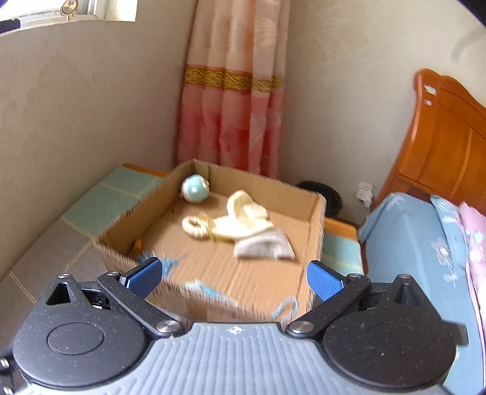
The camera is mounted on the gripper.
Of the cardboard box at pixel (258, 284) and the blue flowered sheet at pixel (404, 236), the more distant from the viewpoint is the blue flowered sheet.
